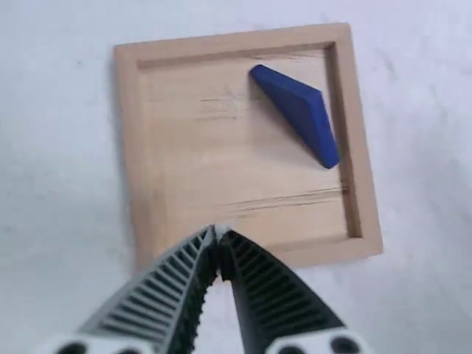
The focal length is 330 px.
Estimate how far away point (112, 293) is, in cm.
16.0
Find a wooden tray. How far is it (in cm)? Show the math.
Pixel: (214, 155)
Edges: (126, 163), (365, 140)
Size in pixels = sqrt((365 - 126)**2 + (163 - 140)**2) = 240 px
True size ~ 12.2 cm
Distance = focal length * true size / size in pixels = 330 * 12.2 / 240 = 16.8 cm
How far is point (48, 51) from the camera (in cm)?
16.5
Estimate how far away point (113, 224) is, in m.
0.162
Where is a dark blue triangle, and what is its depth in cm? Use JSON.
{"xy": [299, 101], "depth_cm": 15.8}
